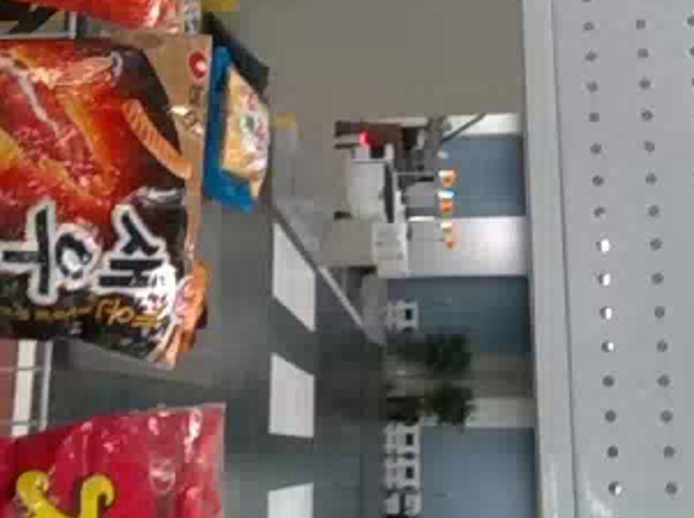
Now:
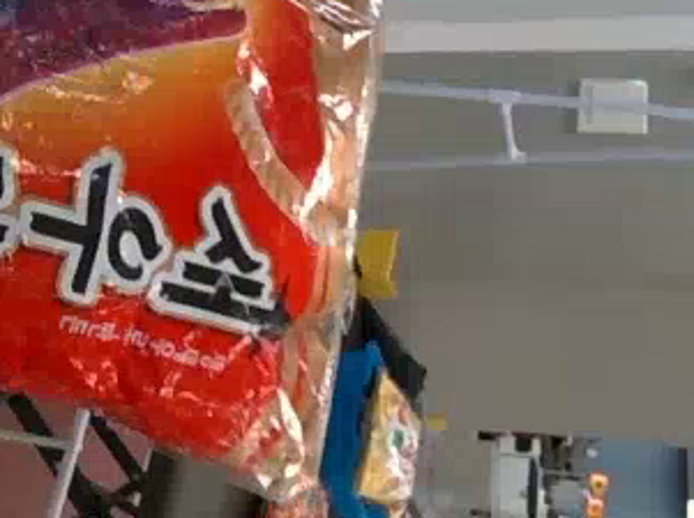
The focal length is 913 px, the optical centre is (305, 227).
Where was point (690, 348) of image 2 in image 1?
[484, 27]
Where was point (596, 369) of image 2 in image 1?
[412, 55]
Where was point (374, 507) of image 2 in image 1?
[237, 181]
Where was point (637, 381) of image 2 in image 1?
[446, 61]
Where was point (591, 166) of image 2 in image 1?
out of view
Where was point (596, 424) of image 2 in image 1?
[418, 105]
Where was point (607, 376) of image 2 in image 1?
[422, 60]
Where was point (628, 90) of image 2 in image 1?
out of view
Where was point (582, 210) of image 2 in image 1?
out of view
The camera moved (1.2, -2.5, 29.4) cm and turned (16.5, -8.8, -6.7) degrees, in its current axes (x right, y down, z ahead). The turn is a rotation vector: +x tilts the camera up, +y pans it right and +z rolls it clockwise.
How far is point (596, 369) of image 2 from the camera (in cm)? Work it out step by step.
Match in image 1: (412, 55)
Lens distortion: small
Without the rotation = (412, 55) rotated by (-16.5, 8.8, 6.7) degrees = (561, 341)
Shift in x = 561 - 596 = -35 px
Pixels from centre = 561 - 305 = 256 px
Depth = (focal length × move right - pixels from centre × move ahead) / shift = (913 × 1.2 - 256 × 29.4) / (-35) = (1095.6 - 7526.4) / (-35) = -6430.8 / (-35) = 183.7 cm
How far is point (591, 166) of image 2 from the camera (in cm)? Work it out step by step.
Match in image 1: out of view, so can't triangulate
Depth by eye ≈ 157.8 cm
